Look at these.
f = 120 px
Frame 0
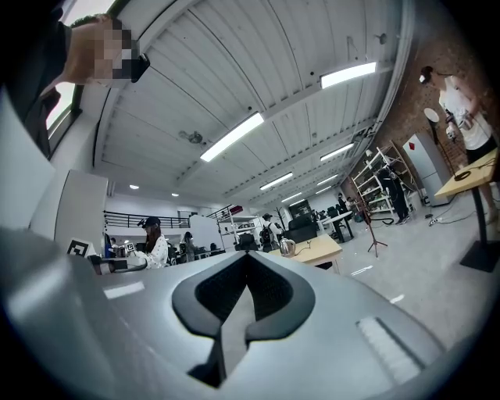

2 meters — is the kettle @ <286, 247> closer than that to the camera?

Yes

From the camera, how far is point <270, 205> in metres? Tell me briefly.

I'd estimate 4.19 meters.

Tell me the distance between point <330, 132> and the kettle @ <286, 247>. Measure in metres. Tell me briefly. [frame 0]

I get 2.40 meters.

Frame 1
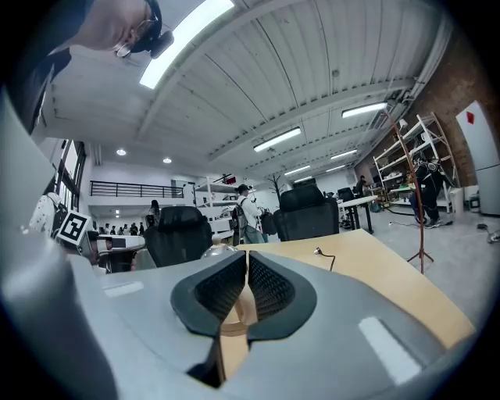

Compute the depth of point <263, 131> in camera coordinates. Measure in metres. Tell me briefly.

Somewhere near 1.75 meters.

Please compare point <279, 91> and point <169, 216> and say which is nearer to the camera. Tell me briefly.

It looks like point <169, 216> is nearer.

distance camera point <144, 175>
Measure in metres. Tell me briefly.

I'd estimate 4.51 meters.

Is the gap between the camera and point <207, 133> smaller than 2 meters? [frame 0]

Yes

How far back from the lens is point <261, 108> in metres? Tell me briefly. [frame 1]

Roughly 1.41 meters from the viewpoint.

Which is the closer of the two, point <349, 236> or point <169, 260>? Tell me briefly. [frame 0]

Looks like point <169, 260>.

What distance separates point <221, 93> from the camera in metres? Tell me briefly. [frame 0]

Depth: 0.96 meters.

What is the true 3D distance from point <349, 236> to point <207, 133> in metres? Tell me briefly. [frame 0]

roughly 3.44 meters

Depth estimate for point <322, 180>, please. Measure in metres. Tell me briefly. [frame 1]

Looks like 3.30 meters.

